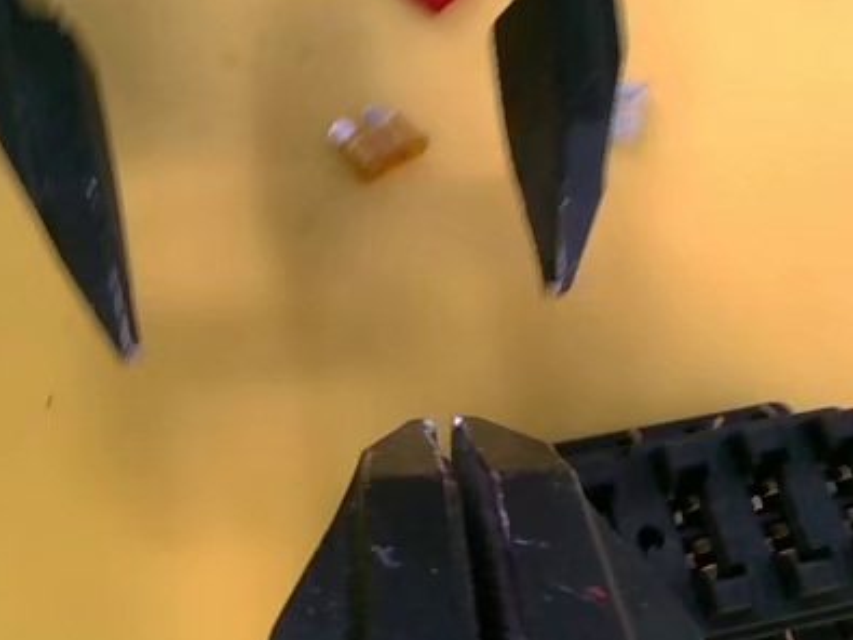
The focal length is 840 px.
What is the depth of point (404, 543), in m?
0.069
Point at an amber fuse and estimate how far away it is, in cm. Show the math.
Pixel: (376, 139)
Edge pixels: (342, 156), (408, 120)
Span in the image = sqrt((408 - 342)^2 + (156 - 120)^2) = 75 px
Actual span ≈ 1.9 cm
Depth = focal length * actual span / span in the image = 840 * 1.9 / 75 = 21.3 cm
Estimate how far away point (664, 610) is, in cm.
6.6
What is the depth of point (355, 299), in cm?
18.9
